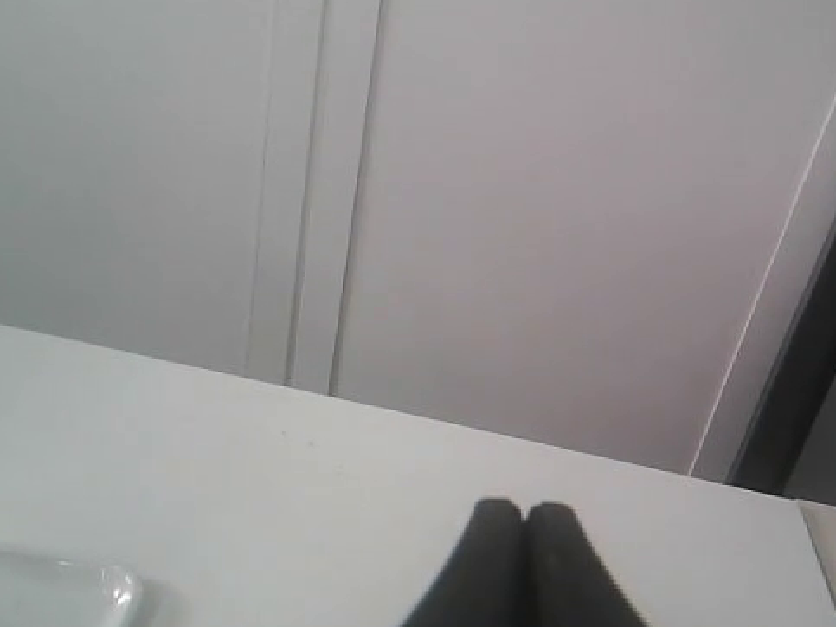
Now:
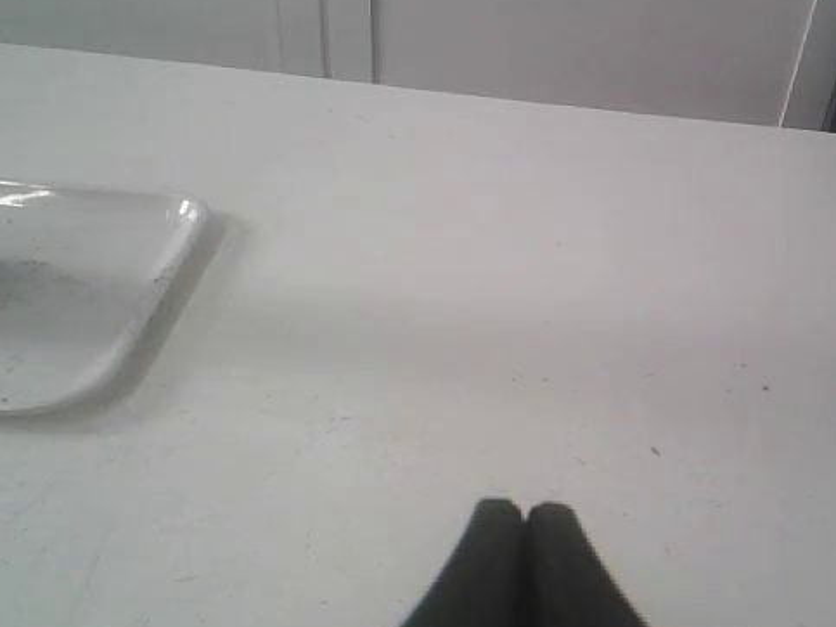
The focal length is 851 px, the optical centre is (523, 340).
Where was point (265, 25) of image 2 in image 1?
[240, 255]
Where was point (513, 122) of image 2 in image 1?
[453, 455]
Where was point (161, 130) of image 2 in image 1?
[113, 460]
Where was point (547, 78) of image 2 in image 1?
[502, 331]
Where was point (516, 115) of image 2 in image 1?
[458, 445]
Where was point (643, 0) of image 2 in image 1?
[595, 278]
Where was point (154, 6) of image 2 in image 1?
[135, 226]
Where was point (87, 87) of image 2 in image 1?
[49, 393]
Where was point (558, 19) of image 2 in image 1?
[516, 284]
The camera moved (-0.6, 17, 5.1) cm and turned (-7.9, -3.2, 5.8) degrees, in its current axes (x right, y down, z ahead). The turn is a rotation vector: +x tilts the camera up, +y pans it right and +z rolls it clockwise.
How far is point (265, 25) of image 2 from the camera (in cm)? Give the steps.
Match in image 1: (240, 255)
Lens distortion: small
With the camera's turn undone = (240, 255) rotated by (7.9, 3.2, -5.8) degrees = (273, 164)
Shift in y = 164 - 25 = 139 px
Pixels from centre = 164 - 340 = -176 px
Depth = (focal length * move down - pixels from centre * move ahead) / shift = (851 * 17 - (-176) * 5.1) / 139 = (14467 - (-897.6)) / 139 = 15364.6 / 139 = 110.5 cm
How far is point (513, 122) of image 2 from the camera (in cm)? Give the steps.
Match in image 1: (453, 455)
Lens distortion: small
With the camera's turn undone = (453, 455) rotated by (7.9, 3.2, -5.8) degrees = (507, 341)
Shift in y = 341 - 122 = 219 px
Pixels from centre = 341 - 340 = 1 px
Depth = (focal length * move down - pixels from centre * move ahead) / shift = (851 * 17 - 1 * 5.1) / 219 = (14467 - 5.1) / 219 = 14461.9 / 219 = 66.0 cm
